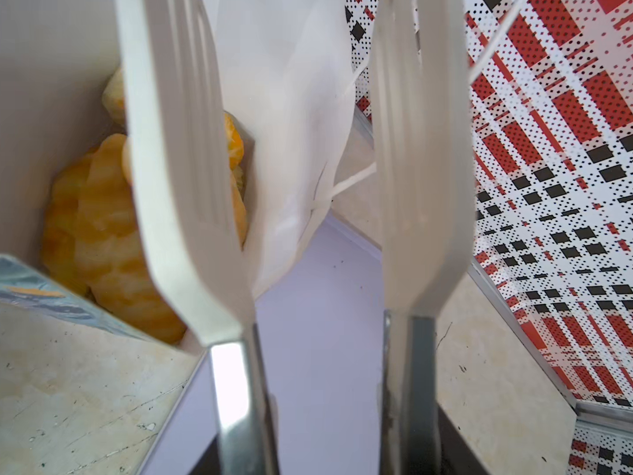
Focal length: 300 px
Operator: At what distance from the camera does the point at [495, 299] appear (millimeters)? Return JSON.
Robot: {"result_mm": 572}
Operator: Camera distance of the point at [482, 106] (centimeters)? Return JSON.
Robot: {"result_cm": 41.2}
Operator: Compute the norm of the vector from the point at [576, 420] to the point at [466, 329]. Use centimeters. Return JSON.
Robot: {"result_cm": 35.3}
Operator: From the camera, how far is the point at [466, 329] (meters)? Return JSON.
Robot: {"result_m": 0.507}
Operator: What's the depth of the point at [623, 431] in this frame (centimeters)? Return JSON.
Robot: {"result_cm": 55.6}
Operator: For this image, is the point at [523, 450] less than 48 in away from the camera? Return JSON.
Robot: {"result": true}
